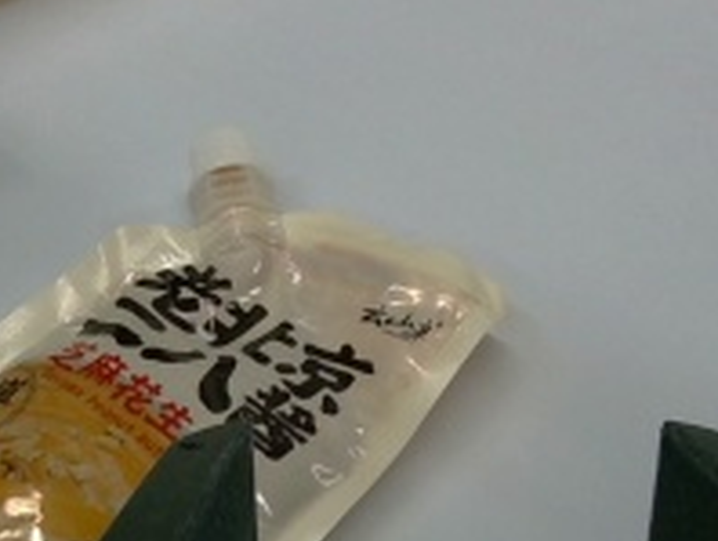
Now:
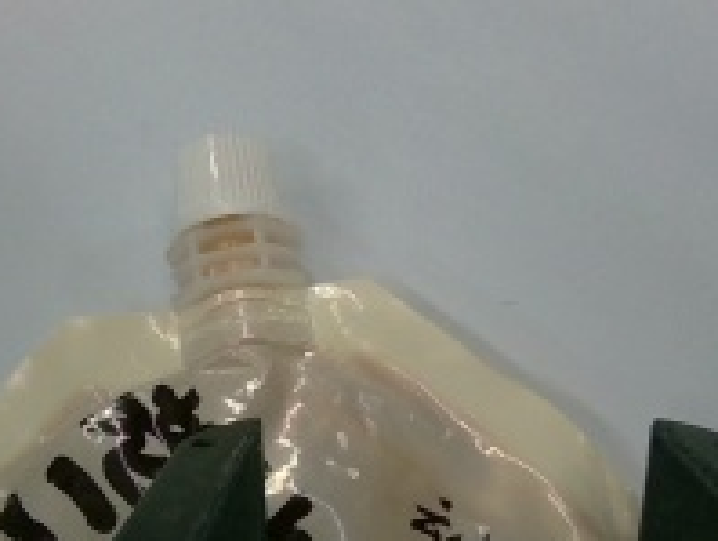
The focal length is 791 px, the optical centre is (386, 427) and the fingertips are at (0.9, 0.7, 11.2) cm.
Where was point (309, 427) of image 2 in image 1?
[289, 286]
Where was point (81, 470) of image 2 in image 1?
[139, 305]
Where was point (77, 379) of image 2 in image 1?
[127, 267]
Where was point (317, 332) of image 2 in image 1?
[290, 237]
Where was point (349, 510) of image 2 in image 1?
[320, 323]
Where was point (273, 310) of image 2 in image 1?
[261, 223]
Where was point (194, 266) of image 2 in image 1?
[209, 196]
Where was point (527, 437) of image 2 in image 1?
[429, 275]
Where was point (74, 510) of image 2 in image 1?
[138, 320]
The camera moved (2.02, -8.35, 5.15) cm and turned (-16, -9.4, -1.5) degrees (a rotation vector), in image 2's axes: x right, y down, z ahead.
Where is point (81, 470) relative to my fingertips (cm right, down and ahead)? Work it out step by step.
Same point in image 1: (139, 305)
Lens distortion: small
Corrected for the turn = (139, 305) rotated by (16, 9.4, 1.5) degrees = (268, 66)
Shift in y = 66 - 470 = -404 px
Pixels from centre = 66 - 427 = -361 px
Depth = (focal length · move down - pixels from centre · move ahead) / shift = (791 · (-8.35) - (-361) · 5.15) / (-404) = (-6604.85 - (-1859.15)) / (-404) = -4745.7 / (-404) = 11.7 cm
Right of the camera = (x - centre x) · depth / focal length = (81 - 386) · 11.7 / 791 = -4.5 cm
Down from the camera = (y - centre y) · depth / focal length = (470 - 427) · 11.7 / 791 = 0.6 cm
Offset = (right, down, depth) - fingertips = (-4.5, 0.6, 11.7) - (0.9, 0.7, 11.2) = (-5.4, -0.1, 0.5) cm
Would the fingertips close on that exact spot? no
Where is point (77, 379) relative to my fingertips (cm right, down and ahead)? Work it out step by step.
Same point in image 1: (127, 267)
Lens distortion: small
Corrected for the turn = (127, 267) rotated by (16, 9.4, 1.5) degrees = (254, 23)
Shift in y = 23 - 379 = -356 px
Pixels from centre = 23 - 427 = -404 px
Depth = (focal length · move down - pixels from centre · move ahead) / shift = (791 · (-8.35) - (-404) · 5.15) / (-356) = (-6604.85 - (-2080.6)) / (-356) = -4524.25 / (-356) = 12.7 cm
Right of the camera = (x - centre x) · depth / focal length = (77 - 386) · 12.7 / 791 = -5.0 cm
Down from the camera = (y - centre y) · depth / focal length = (379 - 427) · 12.7 / 791 = -0.8 cm
Offset = (right, down, depth) - fingertips = (-5.0, -0.8, 12.7) - (0.9, 0.7, 11.2) = (-5.9, -1.5, 1.5) cm
Would the fingertips close on that exact spot? no
